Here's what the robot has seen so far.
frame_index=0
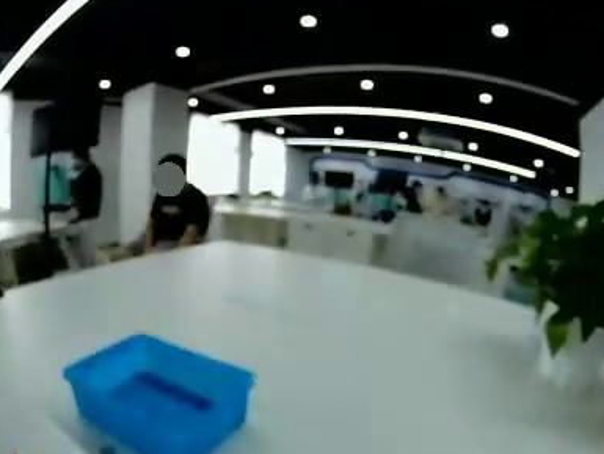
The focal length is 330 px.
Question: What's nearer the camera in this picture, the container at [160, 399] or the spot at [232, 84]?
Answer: The container at [160, 399]

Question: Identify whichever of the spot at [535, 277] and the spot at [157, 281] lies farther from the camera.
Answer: The spot at [157, 281]

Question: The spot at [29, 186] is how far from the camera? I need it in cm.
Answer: 314 centimetres

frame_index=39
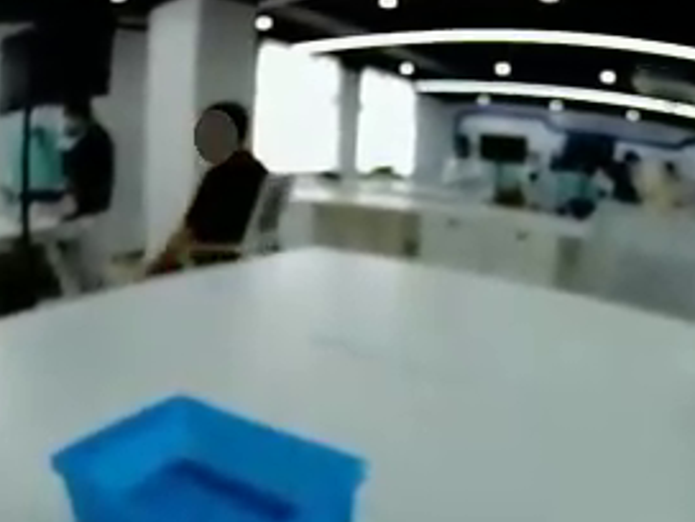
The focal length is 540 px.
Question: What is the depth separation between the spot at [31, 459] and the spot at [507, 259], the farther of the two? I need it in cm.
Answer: 232 centimetres

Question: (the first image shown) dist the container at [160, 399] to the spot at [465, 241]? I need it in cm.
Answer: 158 centimetres

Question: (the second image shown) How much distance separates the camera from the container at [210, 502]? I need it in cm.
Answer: 33 centimetres

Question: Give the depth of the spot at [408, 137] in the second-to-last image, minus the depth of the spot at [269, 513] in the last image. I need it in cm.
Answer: 491 centimetres

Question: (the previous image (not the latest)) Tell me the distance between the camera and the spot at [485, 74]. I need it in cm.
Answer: 299 centimetres

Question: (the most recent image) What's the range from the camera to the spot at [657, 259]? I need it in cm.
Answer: 146 centimetres

